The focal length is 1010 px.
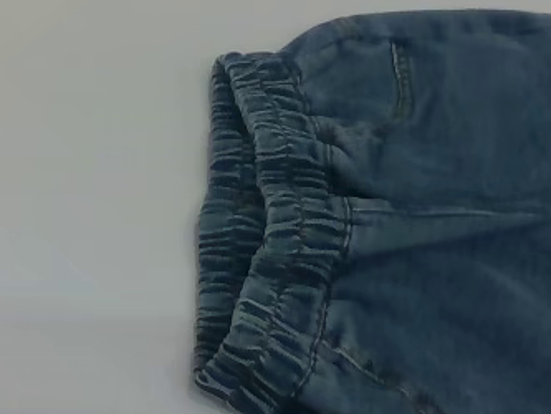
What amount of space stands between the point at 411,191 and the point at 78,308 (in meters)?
0.192

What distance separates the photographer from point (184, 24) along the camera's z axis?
2.129 ft

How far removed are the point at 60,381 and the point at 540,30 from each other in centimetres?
40.3

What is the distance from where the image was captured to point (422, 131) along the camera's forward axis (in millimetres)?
597

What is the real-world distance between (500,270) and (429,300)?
0.047 metres

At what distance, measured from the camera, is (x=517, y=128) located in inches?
24.18

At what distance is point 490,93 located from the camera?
0.631m

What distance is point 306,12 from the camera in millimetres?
681

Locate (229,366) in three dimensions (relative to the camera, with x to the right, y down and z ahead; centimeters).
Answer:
(-2.2, 7.5, 47.2)

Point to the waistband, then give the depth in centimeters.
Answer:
(265,272), 50.2 centimeters

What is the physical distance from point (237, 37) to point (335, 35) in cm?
6.2

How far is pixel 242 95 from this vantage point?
23.35 inches

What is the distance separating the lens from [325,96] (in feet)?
1.986

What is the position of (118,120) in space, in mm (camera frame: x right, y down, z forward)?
(-91, -50, 585)

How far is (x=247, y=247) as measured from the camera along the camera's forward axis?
518 mm

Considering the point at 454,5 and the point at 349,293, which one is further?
the point at 454,5

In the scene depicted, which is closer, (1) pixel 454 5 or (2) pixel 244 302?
(2) pixel 244 302
